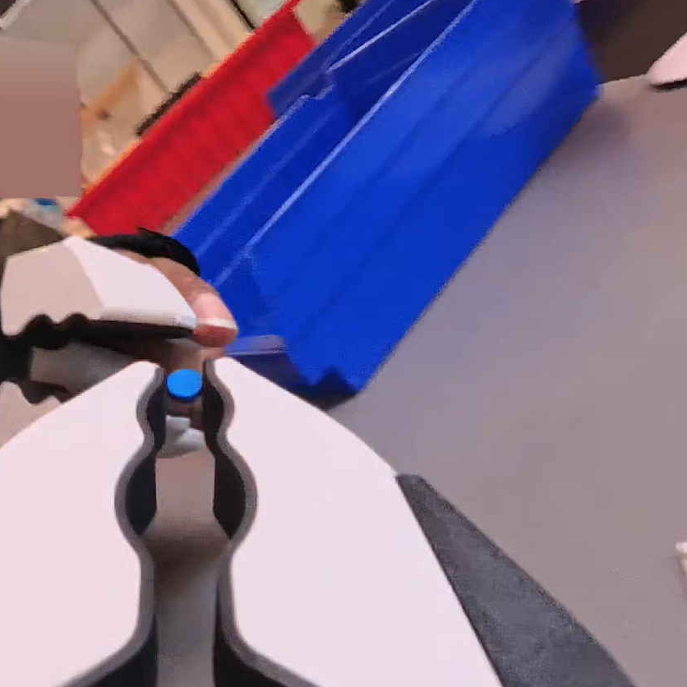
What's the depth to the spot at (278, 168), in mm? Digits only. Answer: 559
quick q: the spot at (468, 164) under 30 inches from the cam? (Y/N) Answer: Y
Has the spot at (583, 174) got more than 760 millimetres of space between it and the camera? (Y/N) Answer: N
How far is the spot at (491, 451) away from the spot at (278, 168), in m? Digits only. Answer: 0.360
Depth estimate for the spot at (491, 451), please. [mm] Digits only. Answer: 270
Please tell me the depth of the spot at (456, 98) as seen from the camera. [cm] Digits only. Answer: 39.6
